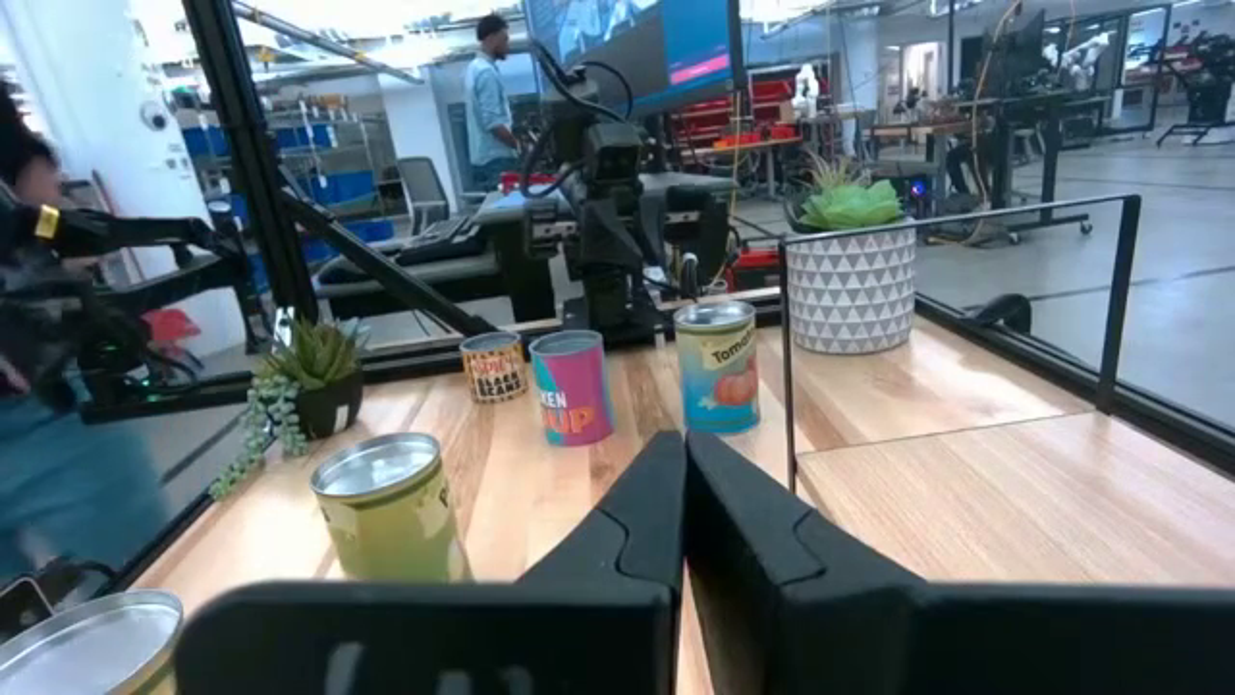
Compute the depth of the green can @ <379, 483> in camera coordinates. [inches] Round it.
Around 13 inches.
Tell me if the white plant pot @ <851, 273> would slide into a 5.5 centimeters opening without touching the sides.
Nope.
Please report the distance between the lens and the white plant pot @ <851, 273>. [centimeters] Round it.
Around 63 centimeters.
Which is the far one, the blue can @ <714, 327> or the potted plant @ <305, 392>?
The potted plant.
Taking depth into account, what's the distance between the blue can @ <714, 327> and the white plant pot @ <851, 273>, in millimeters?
Around 212 millimeters.
